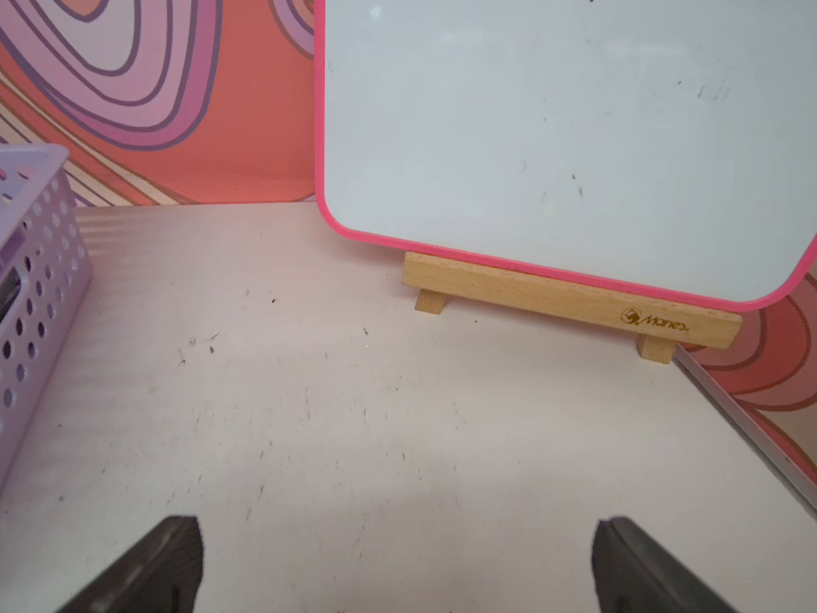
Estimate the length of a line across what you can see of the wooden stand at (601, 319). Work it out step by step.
True span ≈ 20.8 cm
Edge pixels: (402, 281), (730, 344)
Span in pixels = √((730 - 402)² + (344 - 281)²) = 334 px
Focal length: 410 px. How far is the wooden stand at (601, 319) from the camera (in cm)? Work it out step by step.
Distance = focal length × true span / span in pixels = 410 × 20.8 / 334 = 25.5 cm
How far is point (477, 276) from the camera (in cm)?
25.7
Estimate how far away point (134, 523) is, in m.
0.17
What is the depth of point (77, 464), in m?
0.19
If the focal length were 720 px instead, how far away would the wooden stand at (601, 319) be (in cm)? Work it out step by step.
Distance = focal length × true span / span in pixels = 720 × 20.8 / 334 = 44.8 cm
